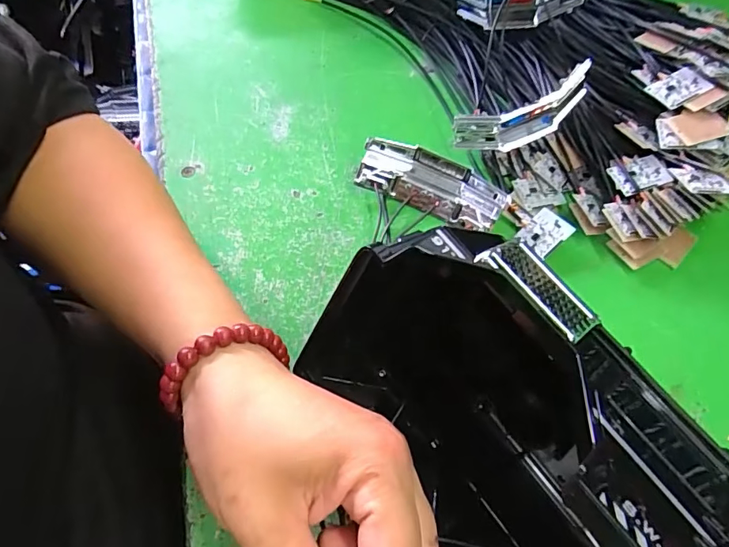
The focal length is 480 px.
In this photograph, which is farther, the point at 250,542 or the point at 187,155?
the point at 187,155

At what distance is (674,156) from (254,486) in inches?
12.36

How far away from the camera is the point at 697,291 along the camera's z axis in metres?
0.311

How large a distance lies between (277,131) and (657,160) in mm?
260

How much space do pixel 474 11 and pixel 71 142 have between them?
0.311 meters

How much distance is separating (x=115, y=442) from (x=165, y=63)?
0.288 metres

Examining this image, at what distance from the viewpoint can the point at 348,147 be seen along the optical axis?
1.148 ft

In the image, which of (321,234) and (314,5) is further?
(314,5)

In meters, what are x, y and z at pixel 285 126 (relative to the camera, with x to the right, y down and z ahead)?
(-0.059, -0.110, 0.358)

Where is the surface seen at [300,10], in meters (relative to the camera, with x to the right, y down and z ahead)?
(-0.055, -0.228, 0.417)

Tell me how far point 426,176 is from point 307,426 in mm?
206

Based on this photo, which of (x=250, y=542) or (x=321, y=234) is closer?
(x=250, y=542)

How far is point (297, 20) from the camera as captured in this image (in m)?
0.412

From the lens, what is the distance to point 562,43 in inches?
14.44

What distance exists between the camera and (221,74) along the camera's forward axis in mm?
381

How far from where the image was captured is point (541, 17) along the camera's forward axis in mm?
356

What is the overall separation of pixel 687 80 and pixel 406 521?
327mm

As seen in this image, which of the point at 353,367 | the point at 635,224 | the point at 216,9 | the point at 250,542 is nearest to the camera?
the point at 250,542

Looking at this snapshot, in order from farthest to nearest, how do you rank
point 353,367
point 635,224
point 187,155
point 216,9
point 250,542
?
point 216,9 → point 187,155 → point 635,224 → point 353,367 → point 250,542

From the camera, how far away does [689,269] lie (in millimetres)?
315

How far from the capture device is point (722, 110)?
306 mm

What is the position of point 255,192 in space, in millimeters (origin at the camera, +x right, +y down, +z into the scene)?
(-75, -56, 332)

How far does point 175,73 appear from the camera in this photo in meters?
0.381
